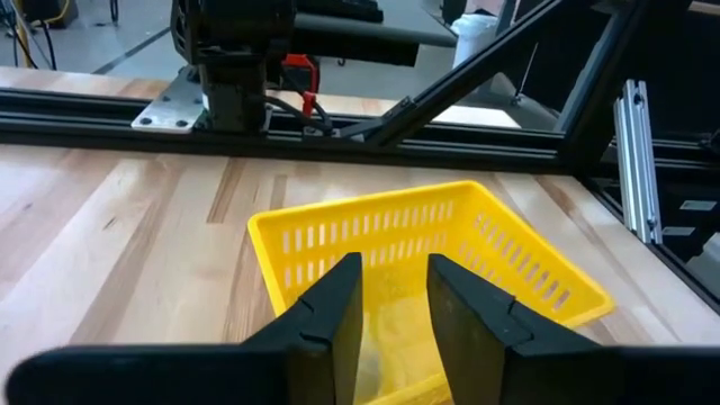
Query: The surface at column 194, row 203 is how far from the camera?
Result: 11 inches
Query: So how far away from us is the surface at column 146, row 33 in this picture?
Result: 128 inches
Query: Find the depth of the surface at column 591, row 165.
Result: 15 inches
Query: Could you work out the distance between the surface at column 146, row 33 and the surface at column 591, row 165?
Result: 154 inches
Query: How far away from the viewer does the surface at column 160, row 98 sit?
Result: 14 inches
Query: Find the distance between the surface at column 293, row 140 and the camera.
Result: 13 inches
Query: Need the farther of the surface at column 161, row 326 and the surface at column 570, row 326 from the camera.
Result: the surface at column 161, row 326
